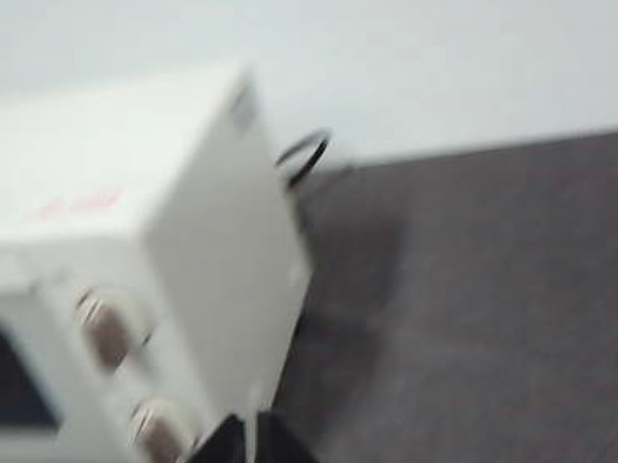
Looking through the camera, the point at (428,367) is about 50.2 centimetres away.
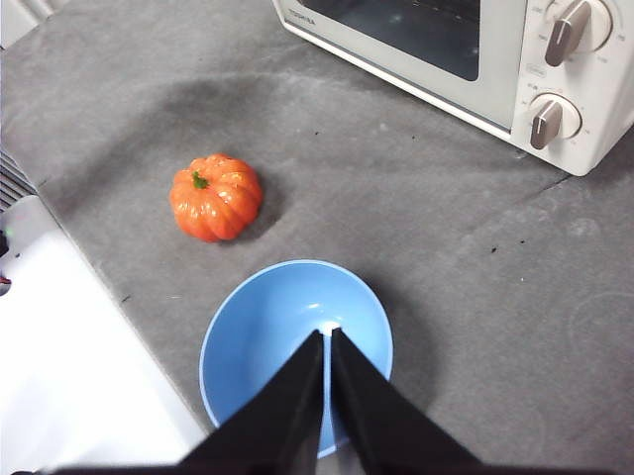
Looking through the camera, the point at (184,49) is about 58.7 centimetres away.
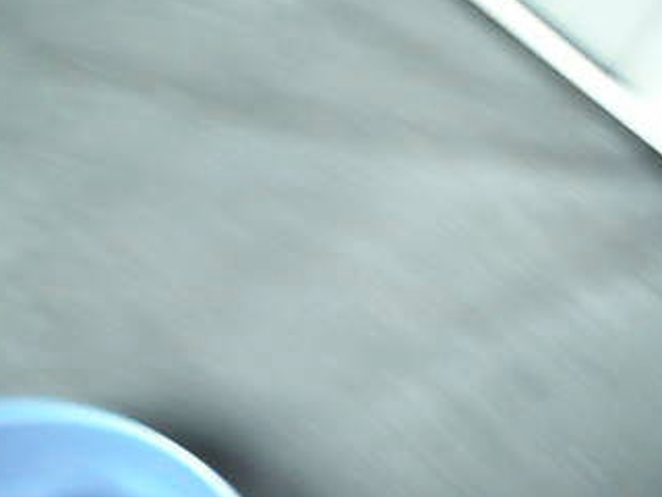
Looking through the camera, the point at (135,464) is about 24.2 centimetres away.
